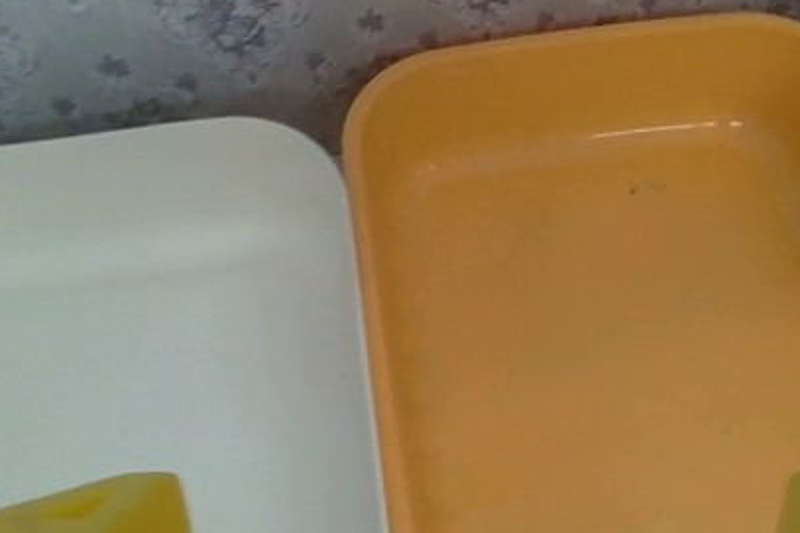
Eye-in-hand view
Input: To drag the white tray near (65, 313) toward the middle of the image, which side of it do you hold, right or left?
Output: right
Input: Should a planner that only sees the right half of the picture be able to grasp the white tray near (65, 313)?
Output: no
Input: If the orange tray near (673, 276) slid sideways at a constant speed, which way, right or left, would get it out of the photo later?
Output: left
Input: Pushed sideways the short way to the frame's border, which border does the orange tray near (673, 276) hit, right or left?
Output: right
